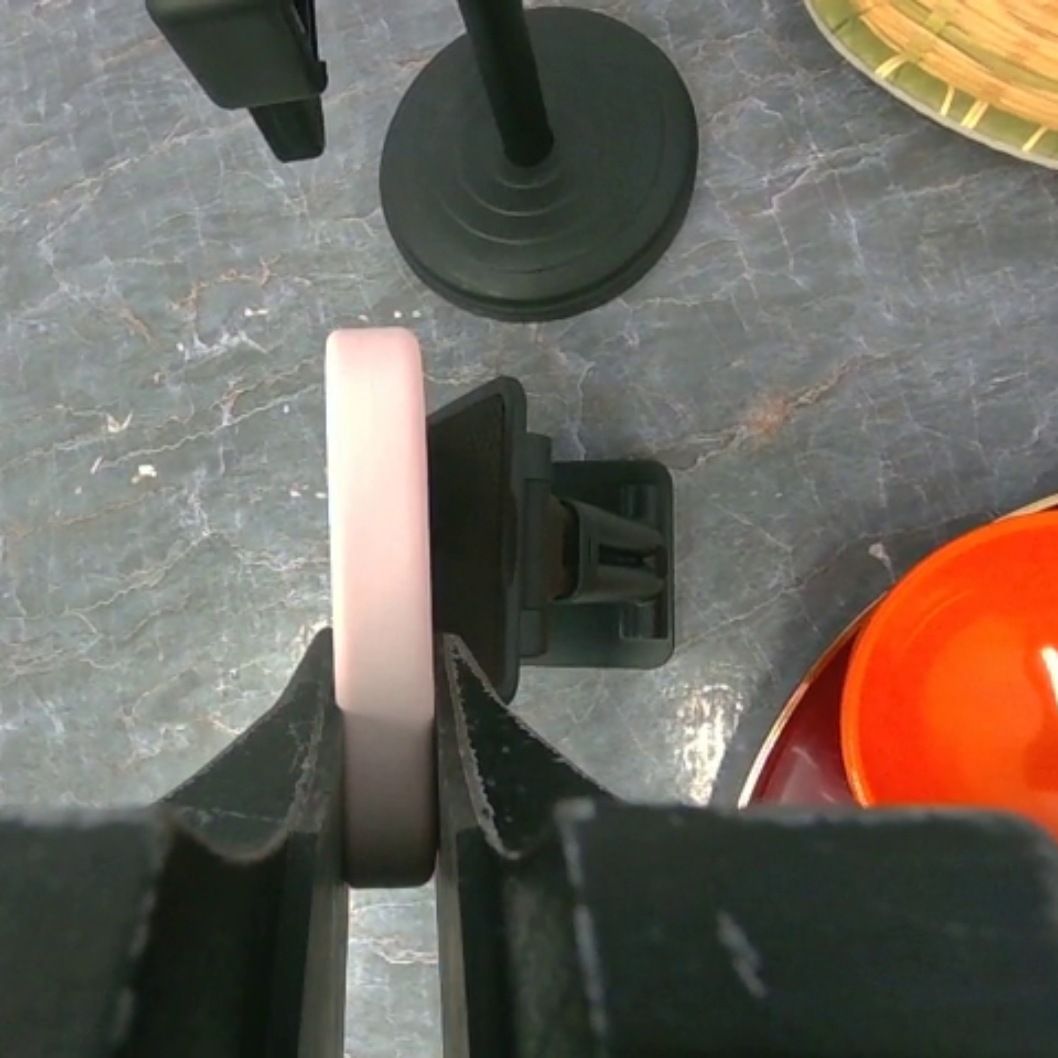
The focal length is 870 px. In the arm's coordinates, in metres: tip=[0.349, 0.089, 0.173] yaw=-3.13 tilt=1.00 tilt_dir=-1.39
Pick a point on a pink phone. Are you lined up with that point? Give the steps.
Pink phone: at (380, 488)
Going straight down, the gripper lands at: (515, 641)
Gap right in the picture ≈ 0.011 m, ignoring height (the point only appears left of the landing spot because of the viewpoint)
Gap up in the picture ≈ 0.021 m
Picture right, in the arm's axes = (cos(yaw), sin(yaw)) = (cos(-3.13), sin(-3.13)) = (-1.000, -0.012)
Picture up, in the arm's axes = (-sin(yaw), cos(yaw)) = (0.012, -1.000)
Move = gap right · picture right + gap up · picture up = 0.011 · (-1.000, -0.012) + 0.021 · (0.012, -1.000) = (-0.011, -0.021) m
Target = tip + move = (0.349, 0.089) + (-0.011, -0.021) = (0.338, 0.068) m
Length of the move = √((-0.011)² + (-0.021)²) = 0.024 m
Lined up (within 0.02 m)? 0.024 ≥ 0.02, so no
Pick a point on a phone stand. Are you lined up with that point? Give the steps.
Phone stand: at (589, 578)
Going straight down, the gripper lands at: (515, 641)
Gap right in the picture ≈ 0.030 m
Gap up in the picture ≈ 0.017 m
Picture right, in the arm's axes = (cos(yaw), sin(yaw)) = (cos(-3.13), sin(-3.13)) = (-1.000, -0.012)
Picture up, in the arm's axes = (-sin(yaw), cos(yaw)) = (0.012, -1.000)
Move = gap right · picture right + gap up · picture up = 0.030 · (-1.000, -0.012) + 0.017 · (0.012, -1.000) = (-0.030, -0.017) m
Target = tip + move = (0.349, 0.089) + (-0.030, -0.017) = (0.319, 0.072) m
Length of the move = √((-0.030)² + (-0.017)²) = 0.034 m
Lined up (within 0.02 m)? 0.034 ≥ 0.02, so no
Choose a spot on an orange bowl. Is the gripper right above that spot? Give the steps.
Orange bowl: at (997, 686)
Going straight down, the gripper lands at: (515, 641)
Gap right in the picture ≈ 0.138 m
Gap up in the picture ≈ -0.013 m
Picture right, in the arm's axes = (cos(yaw), sin(yaw)) = (cos(-3.13), sin(-3.13)) = (-1.000, -0.012)
Picture up, in the arm's axes = (-sin(yaw), cos(yaw)) = (0.012, -1.000)
Move = gap right · picture right + gap up · picture up = 0.138 · (-1.000, -0.012) + (-0.013) · (0.012, -1.000) = (-0.138, 0.011) m
Target = tip + move = (0.349, 0.089) + (-0.138, 0.011) = (0.211, 0.100) m
Length of the move = √((-0.138)² + 0.011²) = 0.138 m
Lined up (within 0.02 m)? 0.138 ≥ 0.02, so no
